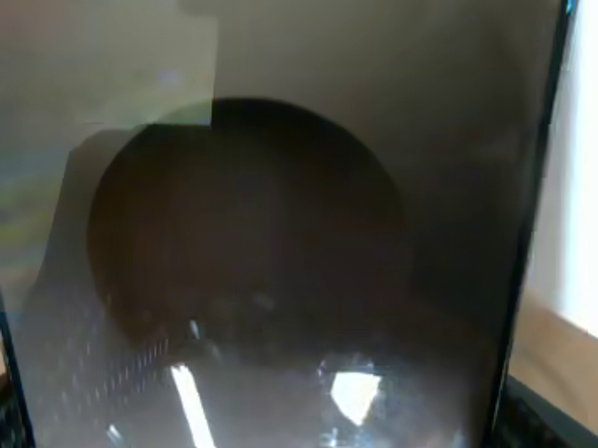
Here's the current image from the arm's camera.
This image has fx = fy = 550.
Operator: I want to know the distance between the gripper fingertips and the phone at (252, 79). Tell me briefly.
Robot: 5.6 cm.
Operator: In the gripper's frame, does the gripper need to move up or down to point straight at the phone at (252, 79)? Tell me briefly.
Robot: Move up.
